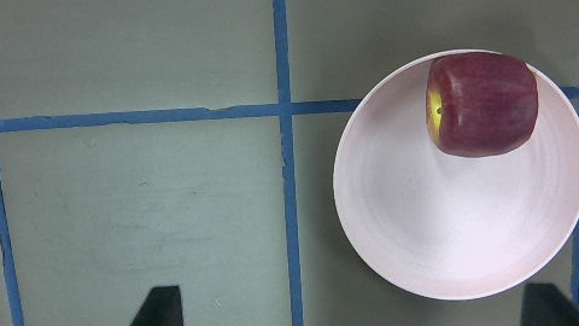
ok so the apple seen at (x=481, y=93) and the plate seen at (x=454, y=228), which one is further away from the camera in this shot I'd go with the plate.
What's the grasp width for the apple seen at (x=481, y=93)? I'd put it at 7.6 centimeters.
